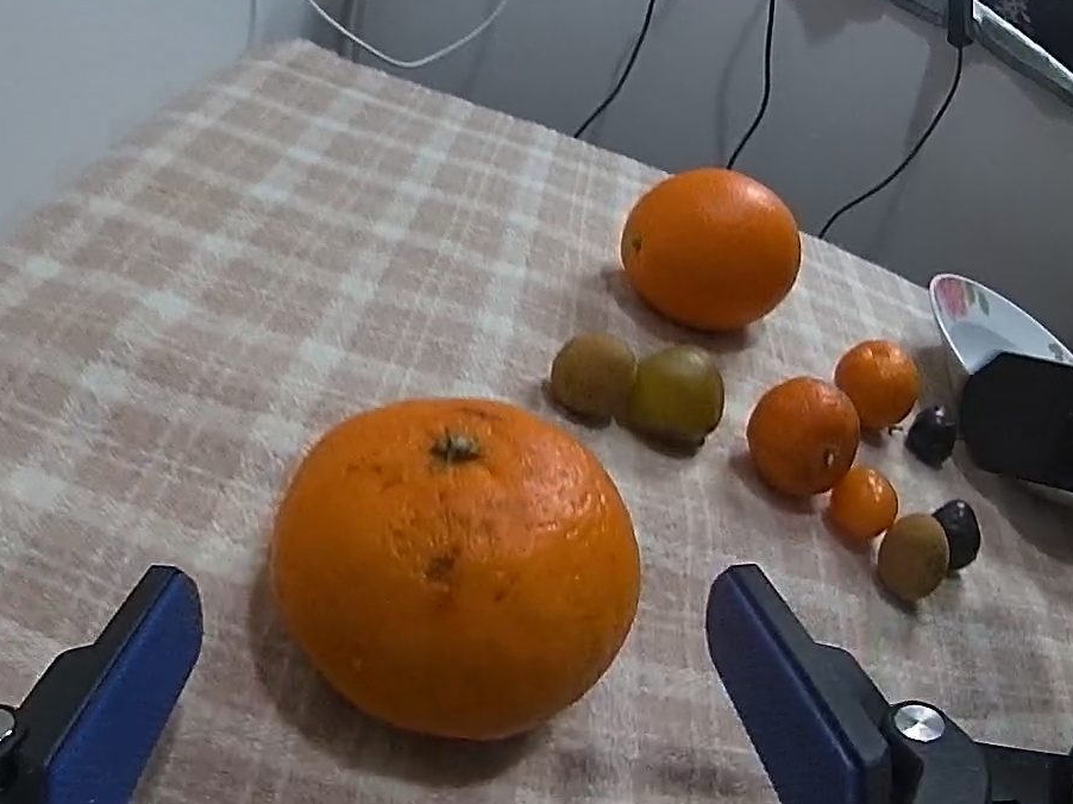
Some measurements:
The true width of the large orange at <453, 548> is 0.068 metres.
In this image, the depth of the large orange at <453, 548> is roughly 0.116 metres.
